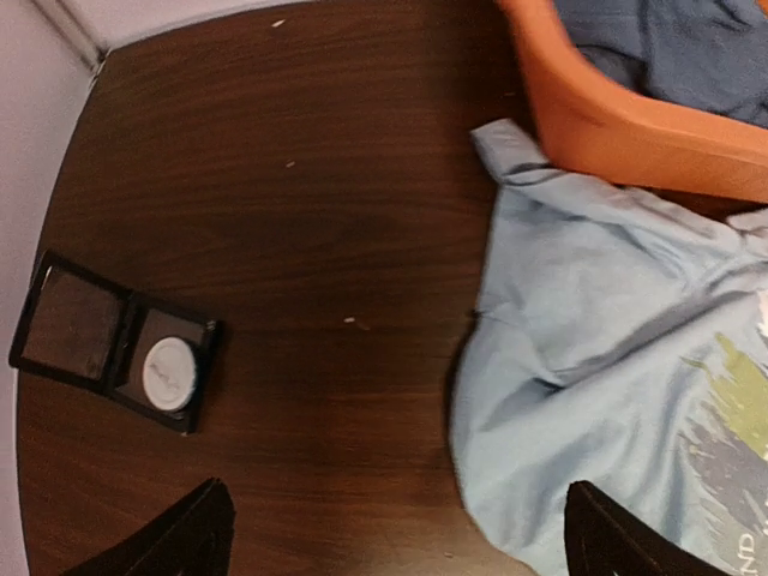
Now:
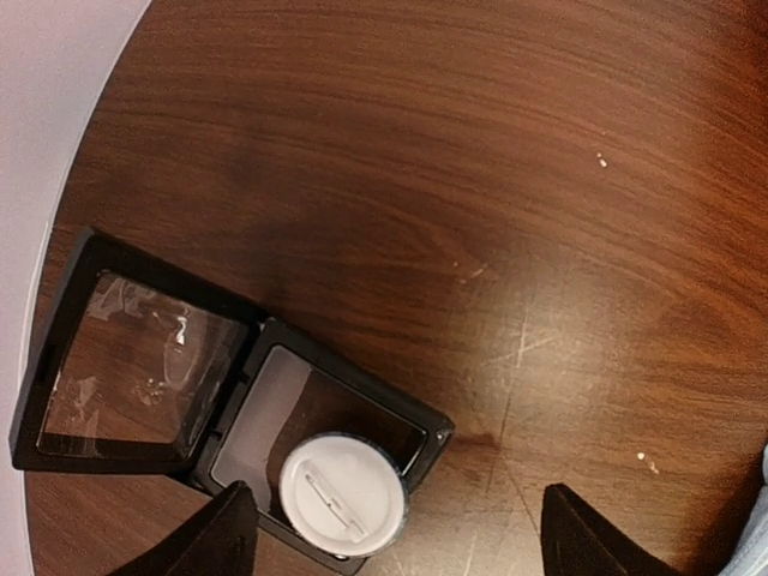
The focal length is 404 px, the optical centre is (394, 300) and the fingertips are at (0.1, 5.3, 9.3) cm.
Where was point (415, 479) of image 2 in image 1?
[202, 351]
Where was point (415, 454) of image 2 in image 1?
[201, 339]
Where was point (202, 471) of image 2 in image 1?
[109, 386]
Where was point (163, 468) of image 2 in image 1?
[88, 383]
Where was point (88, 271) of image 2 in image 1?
[44, 269]
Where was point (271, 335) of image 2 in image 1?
[134, 301]
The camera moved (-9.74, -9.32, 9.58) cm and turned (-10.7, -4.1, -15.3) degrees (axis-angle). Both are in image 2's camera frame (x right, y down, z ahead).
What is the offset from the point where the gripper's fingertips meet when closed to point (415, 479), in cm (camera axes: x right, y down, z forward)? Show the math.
In image 1: (202, 351)
Lens distortion: large, but it mostly cancels out here
With the camera's turn undone = (202, 351) rotated by (10.7, 4.1, 15.3) degrees = (239, 228)
Shift in y = 228 - 479 = -251 px
Pixels from centre = 228 - 300 = -72 px
Depth = (focal length * move down - pixels from centre * move ahead) / shift = (404 * (-9.32) - (-72) * 9.58) / (-251) = (-3765.28 - (-689.76)) / (-251) = -3075.52 / (-251) = 12.3 cm
Right of the camera ~ 0.7 cm
Down from the camera ~ 5.8 cm
Offset = (right, down, depth) - fingertips = (0.7, 5.8, 12.3) - (0.1, 5.3, 9.3) = (0.6, 0.5, 3.0) cm
Between the fingers? no
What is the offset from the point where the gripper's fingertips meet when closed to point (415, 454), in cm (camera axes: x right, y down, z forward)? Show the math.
In image 1: (201, 339)
Lens distortion: large, but it mostly cancels out here
With the camera's turn undone = (201, 339) rotated by (10.7, 4.1, 15.3) degrees = (240, 217)
Shift in y = 217 - 454 = -237 px
Pixels from centre = 217 - 300 = -83 px
Depth = (focal length * move down - pixels from centre * move ahead) / shift = (404 * (-9.32) - (-83) * 9.58) / (-237) = (-3765.28 - (-795.14)) / (-237) = -2970.14 / (-237) = 12.5 cm
Right of the camera ~ 0.7 cm
Down from the camera ~ 5.0 cm
Offset = (right, down, depth) - fingertips = (0.7, 5.0, 12.5) - (0.1, 5.3, 9.3) = (0.6, -0.3, 3.2) cm
Between the fingers? no
